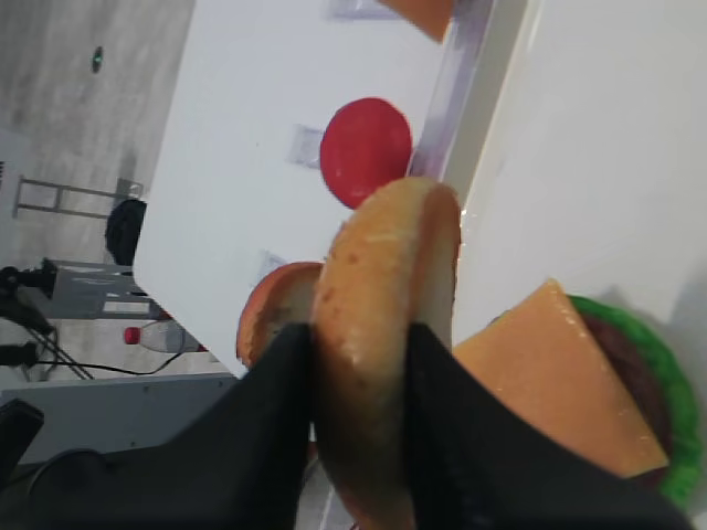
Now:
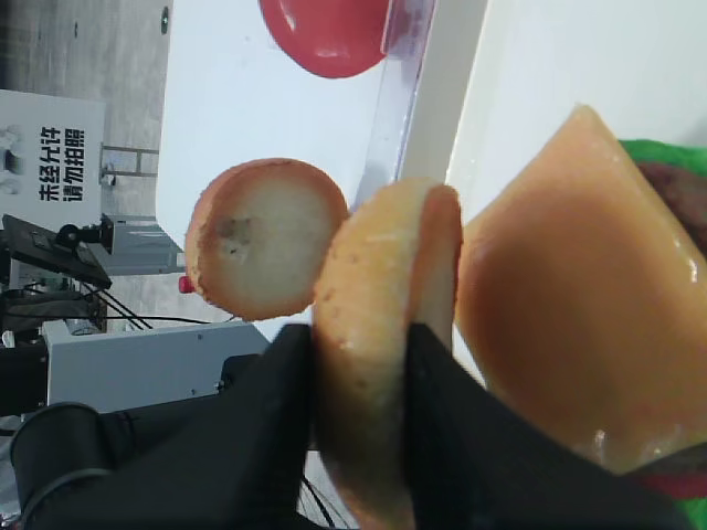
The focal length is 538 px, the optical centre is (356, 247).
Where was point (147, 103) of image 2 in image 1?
[68, 137]
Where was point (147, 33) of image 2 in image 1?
[75, 69]
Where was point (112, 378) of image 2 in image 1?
[56, 428]
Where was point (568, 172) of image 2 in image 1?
[542, 316]
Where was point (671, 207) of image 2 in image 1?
[599, 344]
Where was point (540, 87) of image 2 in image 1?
[509, 240]
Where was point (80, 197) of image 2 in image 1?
out of view
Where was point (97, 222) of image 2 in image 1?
[39, 266]
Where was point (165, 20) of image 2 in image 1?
[97, 60]
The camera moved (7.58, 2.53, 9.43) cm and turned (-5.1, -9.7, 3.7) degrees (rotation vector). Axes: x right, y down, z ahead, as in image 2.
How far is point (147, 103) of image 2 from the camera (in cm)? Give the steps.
In image 1: (68, 137)
Lens distortion: small
Without the rotation = (68, 137) rotated by (5.1, 9.7, -3.7) degrees = (165, 111)
Disparity in x = 165 - 147 = 18 px
Pixels from centre = 165 - 356 = -191 px
Depth = (focal length · move right - pixels from centre · move ahead) / disparity = (538 · 7.58 - (-191) · 9.43) / 18 = (4078.04 - (-1801.13)) / 18 = 5879.17 / 18 = 326.6 cm
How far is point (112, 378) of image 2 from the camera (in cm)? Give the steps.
In image 1: (56, 428)
Lens distortion: small
Without the rotation = (56, 428) rotated by (5.1, 9.7, -3.7) degrees = (181, 379)
Disparity in x = 181 - 112 = 69 px
Pixels from centre = 181 - 356 = -175 px
Depth = (focal length · move right - pixels from centre · move ahead) / disparity = (538 · 7.58 - (-175) · 9.43) / 69 = (4078.04 - (-1650.25)) / 69 = 5728.29 / 69 = 83.0 cm
